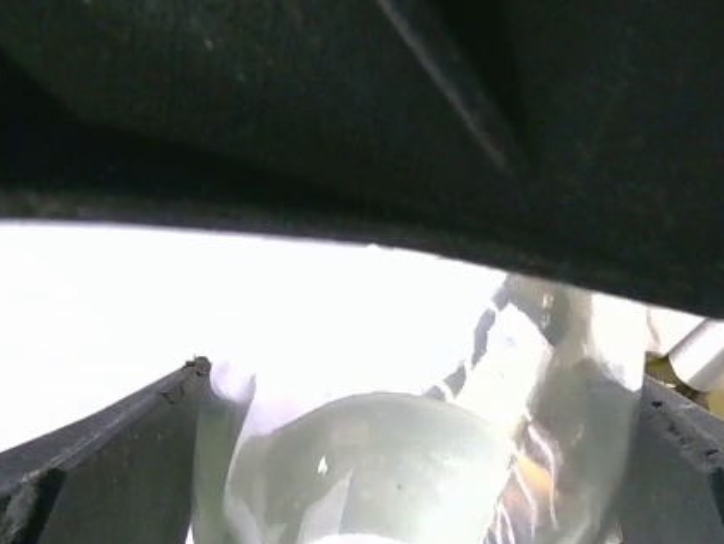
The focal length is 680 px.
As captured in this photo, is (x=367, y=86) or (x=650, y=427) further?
(x=650, y=427)

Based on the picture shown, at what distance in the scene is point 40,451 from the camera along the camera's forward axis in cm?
10.1

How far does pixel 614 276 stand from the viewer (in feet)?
0.19

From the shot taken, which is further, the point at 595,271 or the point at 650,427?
the point at 650,427

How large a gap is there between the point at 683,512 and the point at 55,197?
94mm

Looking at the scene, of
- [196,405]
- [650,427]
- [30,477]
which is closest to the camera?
[30,477]

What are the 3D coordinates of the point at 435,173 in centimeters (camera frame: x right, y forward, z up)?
(0.6, 5.4, 0.8)

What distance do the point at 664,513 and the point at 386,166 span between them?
85 mm

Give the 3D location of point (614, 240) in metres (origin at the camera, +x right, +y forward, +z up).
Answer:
(0.022, 0.057, 0.003)

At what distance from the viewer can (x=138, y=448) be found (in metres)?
0.11

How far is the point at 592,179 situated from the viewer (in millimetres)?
54

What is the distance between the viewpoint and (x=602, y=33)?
46 millimetres

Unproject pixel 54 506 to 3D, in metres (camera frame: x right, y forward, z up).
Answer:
(-0.039, 0.090, -0.030)

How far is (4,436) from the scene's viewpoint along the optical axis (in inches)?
22.13

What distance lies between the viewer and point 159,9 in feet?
0.16

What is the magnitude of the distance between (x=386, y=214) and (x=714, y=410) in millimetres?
384

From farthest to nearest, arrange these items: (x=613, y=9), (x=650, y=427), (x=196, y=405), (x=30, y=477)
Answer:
(x=196, y=405) > (x=650, y=427) > (x=30, y=477) > (x=613, y=9)

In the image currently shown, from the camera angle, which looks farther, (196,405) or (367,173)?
(196,405)

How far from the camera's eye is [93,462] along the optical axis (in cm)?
10.0

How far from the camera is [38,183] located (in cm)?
5.0

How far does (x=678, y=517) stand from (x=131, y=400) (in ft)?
0.32

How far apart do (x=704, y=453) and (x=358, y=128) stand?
0.235 feet
